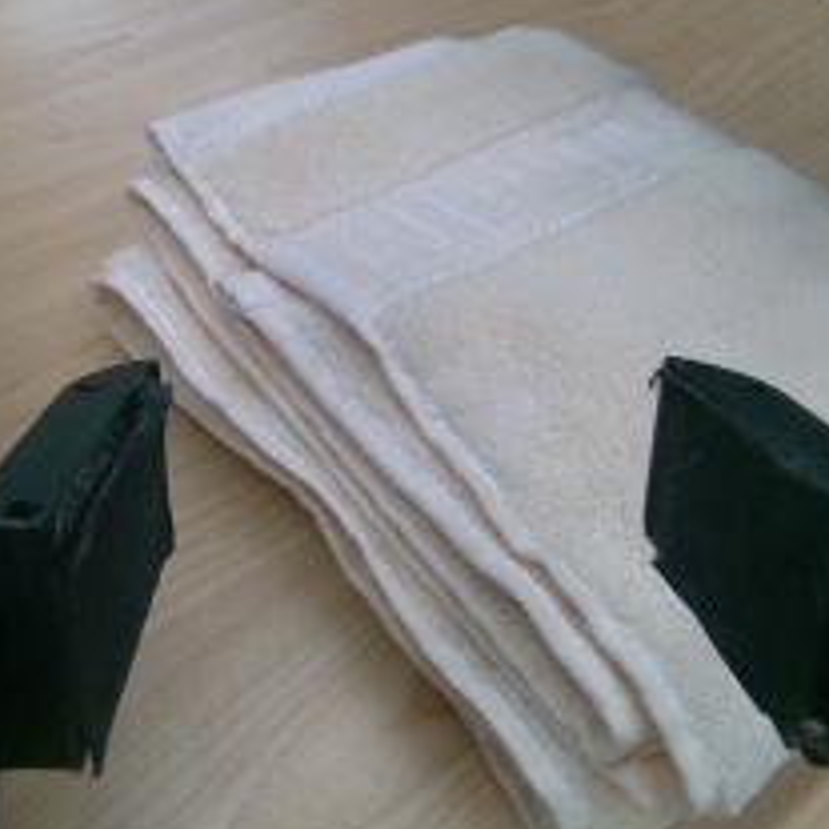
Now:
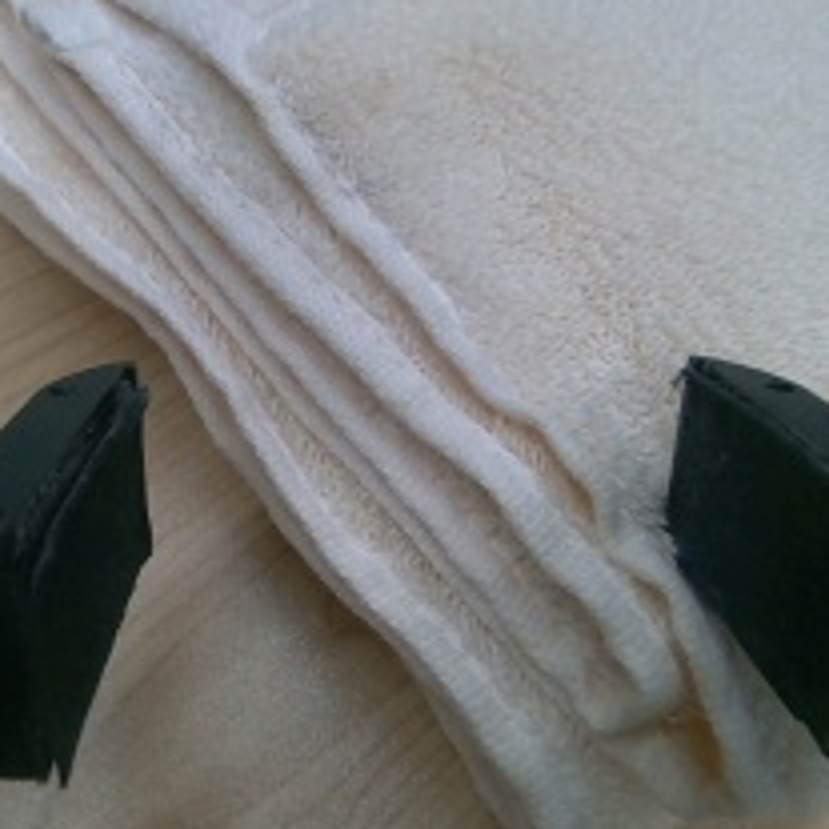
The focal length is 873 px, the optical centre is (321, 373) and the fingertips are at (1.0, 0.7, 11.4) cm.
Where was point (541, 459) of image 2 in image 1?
[553, 587]
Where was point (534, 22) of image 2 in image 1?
[555, 306]
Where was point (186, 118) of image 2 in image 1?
[329, 360]
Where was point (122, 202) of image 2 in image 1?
[283, 414]
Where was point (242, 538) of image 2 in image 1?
[356, 646]
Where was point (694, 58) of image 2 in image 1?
[659, 333]
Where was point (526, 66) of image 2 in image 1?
[549, 336]
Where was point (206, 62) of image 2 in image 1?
[345, 324]
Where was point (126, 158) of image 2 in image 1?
[286, 383]
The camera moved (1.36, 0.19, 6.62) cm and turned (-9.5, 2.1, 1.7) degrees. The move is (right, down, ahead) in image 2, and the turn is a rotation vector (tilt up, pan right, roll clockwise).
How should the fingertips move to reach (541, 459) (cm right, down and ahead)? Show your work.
In image 1: (553, 587)
Lens distortion: small, but the parallax is too slight for a reliable depth
Depth by eye ≈ 9.9 cm
Right of the camera = (x − centre x) × depth ÷ focal length = (541 − 321) × 9.9 ÷ 873 = 2.5 cm
Down from the camera = (y − centre y) × depth ÷ focal length = (459 − 373) × 9.9 ÷ 873 = 1.0 cm
From the fingertips = (right, down, depth) − fingertips = (2.5, 1.0, 9.9) − (1.0, 0.7, 11.4) = (1.5, 0.3, -1.5) cm
Between the fingers? yes
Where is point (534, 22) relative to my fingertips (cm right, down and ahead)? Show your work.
In image 1: (555, 306)
Lens distortion: small
With the camera's turn undone = (555, 306) rotated by (9.5, -2.1, -1.7) degrees = (523, 152)
Parallax in y = 152 − 22 = 130 px
Pixels from centre = 152 − 373 = -221 px
Depth = (focal length × move down − pixels from centre × move ahead) ÷ parallax = (873 × 0.19 − (-221) × 6.62) ÷ 130 = (165.87 − (-1463.02)) ÷ 130 = 1628.89 ÷ 130 = 12.5 cm
Right of the camera = (x − centre x) × depth ÷ focal length = (534 − 321) × 12.5 ÷ 873 = 3.0 cm
Down from the camera = (y − centre y) × depth ÷ focal length = (22 − 373) × 12.5 ÷ 873 = -5.0 cm
From the fingertips = (right, down, depth) − fingertips = (3.0, -5.0, 12.5) − (1.0, 0.7, 11.4) = (2.0, -5.7, 1.1) cm
Between the fingers? no
